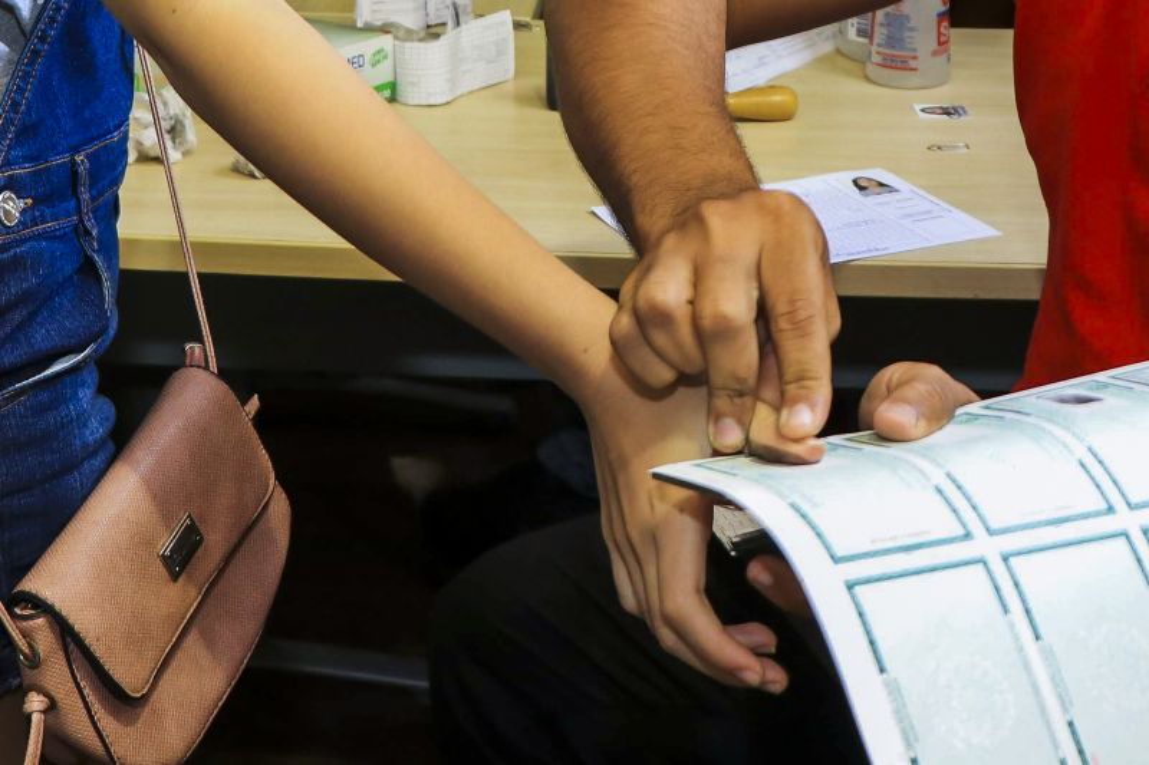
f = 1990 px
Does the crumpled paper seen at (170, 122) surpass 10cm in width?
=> no
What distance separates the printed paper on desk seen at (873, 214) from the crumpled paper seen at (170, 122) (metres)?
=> 0.509
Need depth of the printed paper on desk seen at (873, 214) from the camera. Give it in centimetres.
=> 134.6
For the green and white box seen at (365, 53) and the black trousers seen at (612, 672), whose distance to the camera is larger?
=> green and white box
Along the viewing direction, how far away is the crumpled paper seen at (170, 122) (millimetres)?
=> 1436
